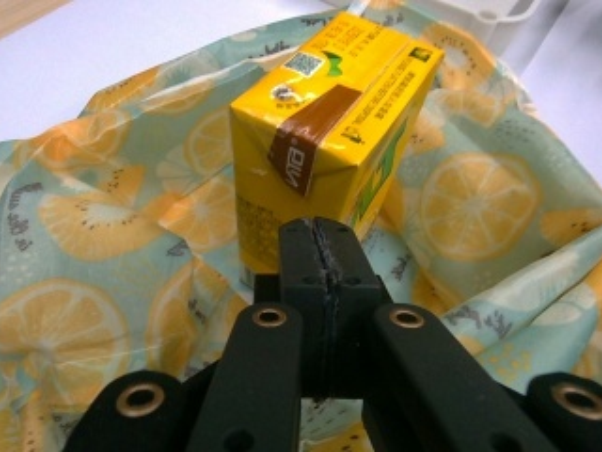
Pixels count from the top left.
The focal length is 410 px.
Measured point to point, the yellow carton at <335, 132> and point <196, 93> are 0.088 m apart.
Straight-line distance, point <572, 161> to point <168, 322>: 0.156 m.
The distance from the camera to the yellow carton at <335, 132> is 0.111 m.
